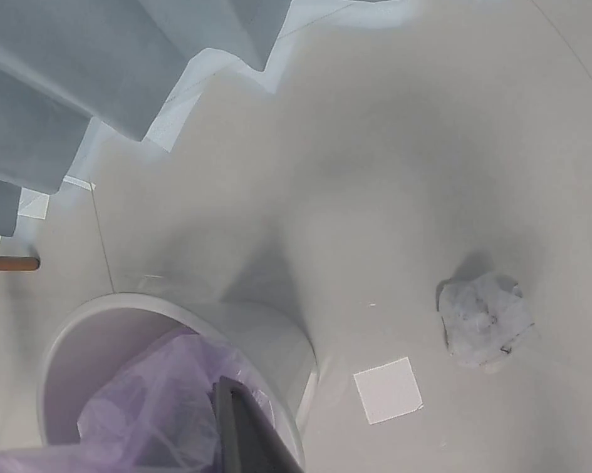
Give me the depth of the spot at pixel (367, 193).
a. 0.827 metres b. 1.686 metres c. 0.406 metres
c
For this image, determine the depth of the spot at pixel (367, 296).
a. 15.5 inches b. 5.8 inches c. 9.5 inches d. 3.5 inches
a
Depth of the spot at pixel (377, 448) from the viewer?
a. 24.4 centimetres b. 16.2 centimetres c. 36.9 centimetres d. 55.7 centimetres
c
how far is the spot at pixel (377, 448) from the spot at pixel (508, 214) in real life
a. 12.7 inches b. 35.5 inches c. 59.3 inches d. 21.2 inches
a
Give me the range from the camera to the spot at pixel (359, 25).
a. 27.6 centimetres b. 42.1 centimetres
b
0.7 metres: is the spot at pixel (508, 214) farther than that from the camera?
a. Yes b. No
b
